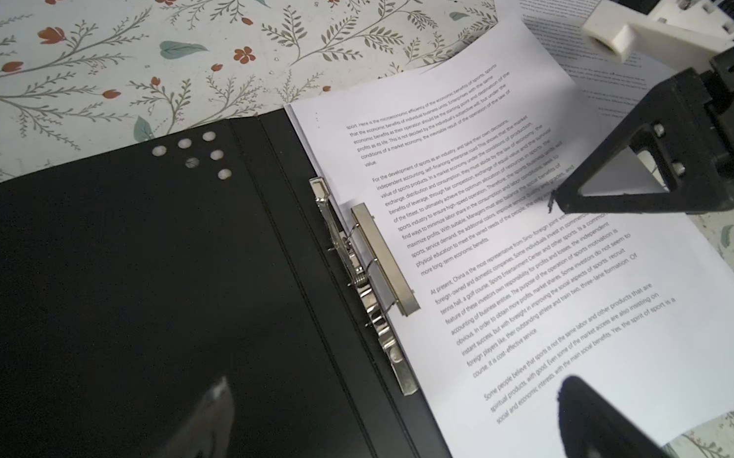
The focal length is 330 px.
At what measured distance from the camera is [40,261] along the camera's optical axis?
0.192m

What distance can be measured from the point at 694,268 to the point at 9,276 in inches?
17.96

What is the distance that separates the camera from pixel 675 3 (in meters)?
0.174

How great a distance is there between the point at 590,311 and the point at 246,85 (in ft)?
0.974

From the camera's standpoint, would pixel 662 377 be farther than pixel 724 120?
Yes

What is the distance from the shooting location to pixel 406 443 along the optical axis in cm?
18.3

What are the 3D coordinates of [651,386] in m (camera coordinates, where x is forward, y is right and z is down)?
(0.213, 0.191, 0.099)

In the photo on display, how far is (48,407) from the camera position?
17.1cm

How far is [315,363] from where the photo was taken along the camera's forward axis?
19.1 cm

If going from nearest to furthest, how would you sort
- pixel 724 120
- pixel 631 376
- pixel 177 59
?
pixel 724 120, pixel 631 376, pixel 177 59

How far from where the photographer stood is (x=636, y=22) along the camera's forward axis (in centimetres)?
18.3

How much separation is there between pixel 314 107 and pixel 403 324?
16.2cm

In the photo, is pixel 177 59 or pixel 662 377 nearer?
pixel 662 377

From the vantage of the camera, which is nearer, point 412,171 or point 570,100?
point 412,171

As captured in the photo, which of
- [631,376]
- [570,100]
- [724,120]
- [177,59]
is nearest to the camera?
[724,120]

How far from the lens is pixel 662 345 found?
224mm

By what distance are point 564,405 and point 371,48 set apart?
285 millimetres

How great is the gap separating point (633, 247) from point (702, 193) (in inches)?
4.59

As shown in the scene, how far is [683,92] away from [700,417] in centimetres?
20.3

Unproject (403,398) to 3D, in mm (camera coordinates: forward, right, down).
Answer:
(191, 21, 89)

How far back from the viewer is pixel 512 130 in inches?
10.77

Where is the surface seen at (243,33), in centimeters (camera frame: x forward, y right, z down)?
(27.4, -10.1, -15.2)

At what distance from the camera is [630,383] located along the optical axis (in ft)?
0.695
